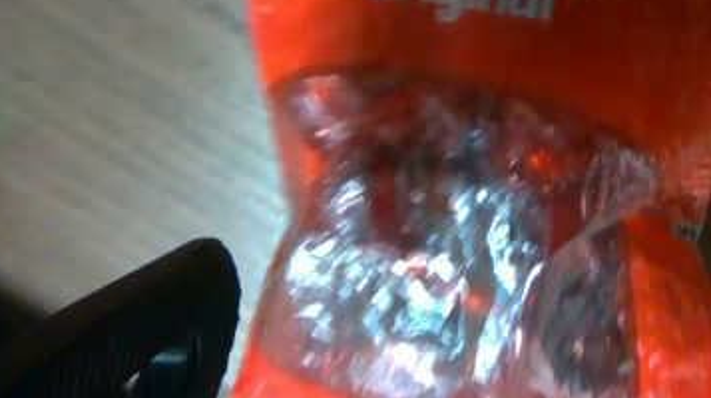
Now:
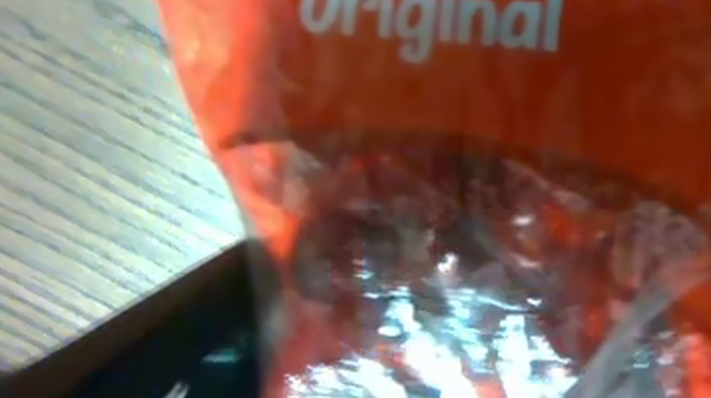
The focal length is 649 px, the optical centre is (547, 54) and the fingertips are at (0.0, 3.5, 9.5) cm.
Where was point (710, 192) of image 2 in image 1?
[656, 137]
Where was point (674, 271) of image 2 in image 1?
[625, 194]
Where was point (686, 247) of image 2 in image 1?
[635, 177]
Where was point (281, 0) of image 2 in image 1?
out of view
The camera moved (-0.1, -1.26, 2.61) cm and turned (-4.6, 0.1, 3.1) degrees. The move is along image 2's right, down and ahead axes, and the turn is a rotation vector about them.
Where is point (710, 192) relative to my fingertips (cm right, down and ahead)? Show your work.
In image 1: (656, 137)
Lens distortion: small
Corrected for the turn = (656, 137) rotated by (4.6, -0.1, -3.1) degrees = (657, 79)
Parallax in y = 79 − 192 = -113 px
Pixels from centre = 79 − 54 = 25 px
Depth = (focal length × move down − pixels from centre × move ahead) / parallax = (649 × (-1.26) − 25 × 2.61) / (-113) = (-817.74 − 65.25) / (-113) = -882.99 / (-113) = 7.8 cm
Right of the camera = (x − centre x) × depth / focal length = (710 − 547) × 7.8 / 649 = 2.0 cm
Down from the camera = (y − centre y) × depth / focal length = (192 − 54) × 7.8 / 649 = 1.7 cm
Offset = (right, down, depth) − fingertips = (2.0, 1.7, 7.8) − (0.0, 3.5, 9.5) = (2.0, -1.8, -1.7) cm
Between the fingers? no
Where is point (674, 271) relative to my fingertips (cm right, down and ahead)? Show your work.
In image 1: (625, 194)
Lens distortion: small
Corrected for the turn = (625, 194) rotated by (4.6, -0.1, -3.1) degrees = (629, 136)
Parallax in y = 136 − 271 = -135 px
Pixels from centre = 136 − 54 = 82 px
Depth = (focal length × move down − pixels from centre × move ahead) / parallax = (649 × (-1.26) − 82 × 2.61) / (-135) = (-817.74 − 214.02) / (-135) = -1031.76 / (-135) = 7.6 cm
Right of the camera = (x − centre x) × depth / focal length = (674 − 547) × 7.6 / 649 = 1.5 cm
Down from the camera = (y − centre y) × depth / focal length = (271 − 54) × 7.6 / 649 = 2.5 cm
Offset = (right, down, depth) − fingertips = (1.5, 2.5, 7.6) − (0.0, 3.5, 9.5) = (1.5, -1.0, -1.9) cm
Between the fingers? maybe
